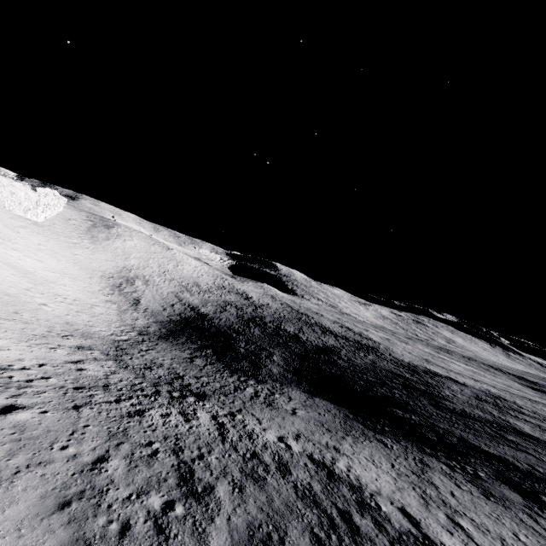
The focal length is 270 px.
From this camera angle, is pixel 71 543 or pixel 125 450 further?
pixel 125 450

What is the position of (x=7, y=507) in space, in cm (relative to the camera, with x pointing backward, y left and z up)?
(-766, 745, -657)

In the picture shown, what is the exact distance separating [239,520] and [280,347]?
4592 centimetres

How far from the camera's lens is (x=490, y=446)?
26.8m

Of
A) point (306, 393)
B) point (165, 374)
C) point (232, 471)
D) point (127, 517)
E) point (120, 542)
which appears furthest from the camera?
point (306, 393)

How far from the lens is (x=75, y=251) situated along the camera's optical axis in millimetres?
63531

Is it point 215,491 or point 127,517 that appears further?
point 215,491

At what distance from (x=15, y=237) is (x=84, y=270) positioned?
42.7 ft

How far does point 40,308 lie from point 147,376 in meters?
21.1

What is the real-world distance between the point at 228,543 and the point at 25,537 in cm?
558

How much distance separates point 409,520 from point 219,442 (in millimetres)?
10323

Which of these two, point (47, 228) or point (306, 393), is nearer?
point (306, 393)

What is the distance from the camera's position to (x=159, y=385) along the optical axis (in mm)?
24719

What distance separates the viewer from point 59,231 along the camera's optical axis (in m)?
65.6

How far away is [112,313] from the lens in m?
49.8

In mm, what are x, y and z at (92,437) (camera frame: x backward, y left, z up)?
(-12578, 8313, -7567)

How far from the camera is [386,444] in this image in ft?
76.1

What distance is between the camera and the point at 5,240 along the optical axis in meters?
45.1

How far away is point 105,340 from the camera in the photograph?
1410 inches

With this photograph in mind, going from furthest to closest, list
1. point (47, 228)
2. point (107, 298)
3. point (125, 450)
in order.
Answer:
point (47, 228) → point (107, 298) → point (125, 450)

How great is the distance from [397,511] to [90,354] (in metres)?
28.5

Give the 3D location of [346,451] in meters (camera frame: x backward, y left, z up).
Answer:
(-19.78, -5.35, -12.95)

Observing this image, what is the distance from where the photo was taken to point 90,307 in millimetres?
46312
